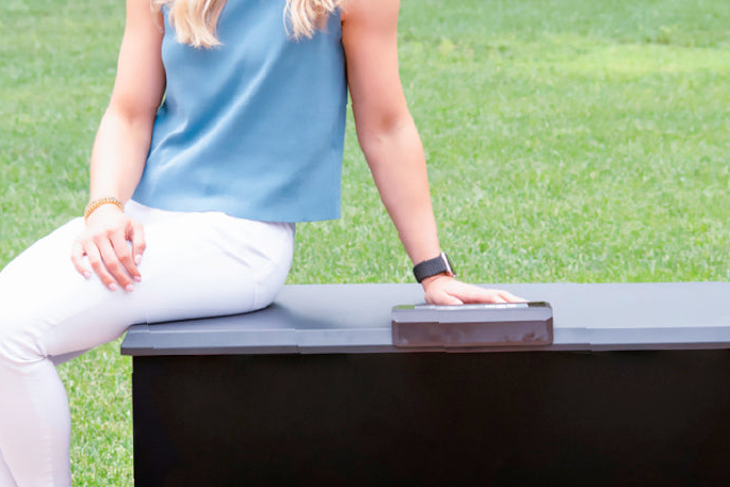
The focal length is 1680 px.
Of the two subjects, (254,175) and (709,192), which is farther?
(709,192)

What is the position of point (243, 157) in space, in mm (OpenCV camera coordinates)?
(-234, -167, 3256)

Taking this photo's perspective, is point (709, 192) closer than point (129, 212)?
No

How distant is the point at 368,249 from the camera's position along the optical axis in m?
7.85

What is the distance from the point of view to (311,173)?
3274 millimetres

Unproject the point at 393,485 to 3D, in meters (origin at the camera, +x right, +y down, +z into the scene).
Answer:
(0.05, 0.45, 3.14)

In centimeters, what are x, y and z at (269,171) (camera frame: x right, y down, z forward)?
(-18, -14, 325)

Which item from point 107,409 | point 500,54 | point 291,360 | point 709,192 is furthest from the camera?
point 500,54

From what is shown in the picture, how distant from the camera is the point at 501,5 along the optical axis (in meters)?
19.9

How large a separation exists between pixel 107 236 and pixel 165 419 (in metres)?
0.35

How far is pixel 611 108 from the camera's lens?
1236cm

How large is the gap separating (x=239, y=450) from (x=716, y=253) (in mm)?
4936

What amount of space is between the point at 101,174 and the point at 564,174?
679cm

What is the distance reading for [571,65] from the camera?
14.7 meters

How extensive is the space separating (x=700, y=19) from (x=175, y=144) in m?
15.6

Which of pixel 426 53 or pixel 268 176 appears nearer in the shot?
pixel 268 176

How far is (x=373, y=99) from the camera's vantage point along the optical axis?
3321mm

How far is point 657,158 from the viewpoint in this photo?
10.3 m

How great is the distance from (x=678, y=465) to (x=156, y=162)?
1.17 meters

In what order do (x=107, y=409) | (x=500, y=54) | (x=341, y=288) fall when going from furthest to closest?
(x=500, y=54) → (x=107, y=409) → (x=341, y=288)

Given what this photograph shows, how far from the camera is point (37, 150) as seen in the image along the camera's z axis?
1070 cm

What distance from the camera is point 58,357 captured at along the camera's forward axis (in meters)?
3.18

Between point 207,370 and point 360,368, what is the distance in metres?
0.28
